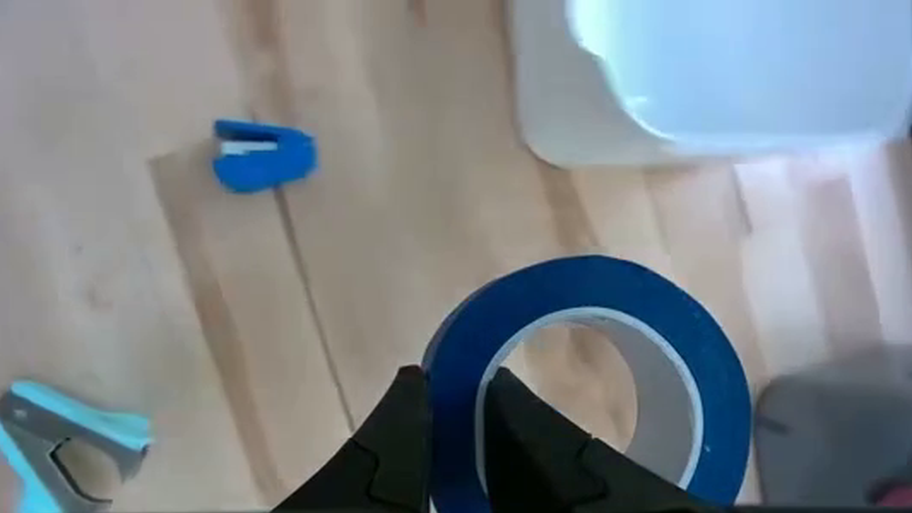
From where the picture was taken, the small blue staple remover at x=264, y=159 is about 21.3cm away.
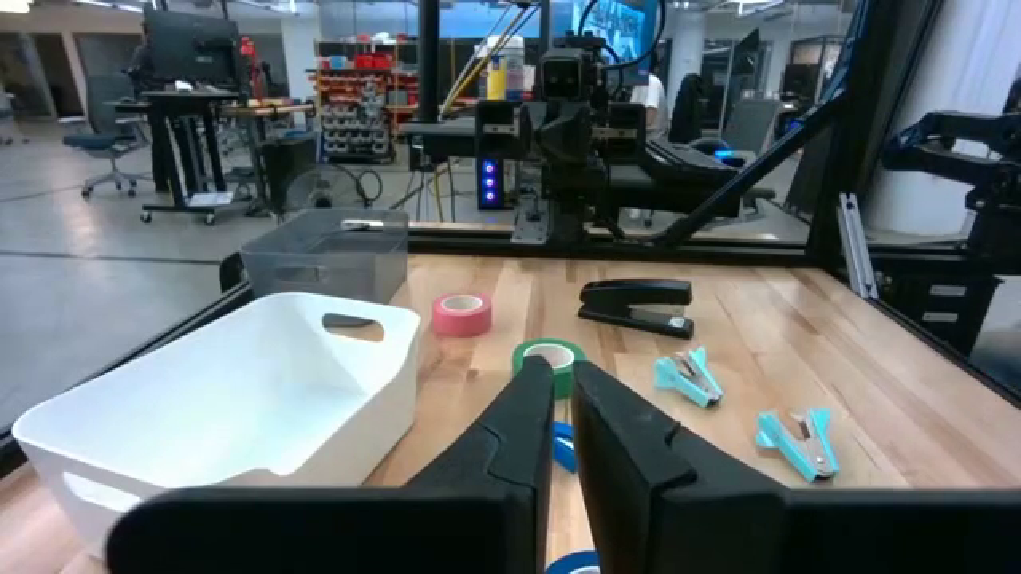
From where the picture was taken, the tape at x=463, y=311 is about 52.8cm away.
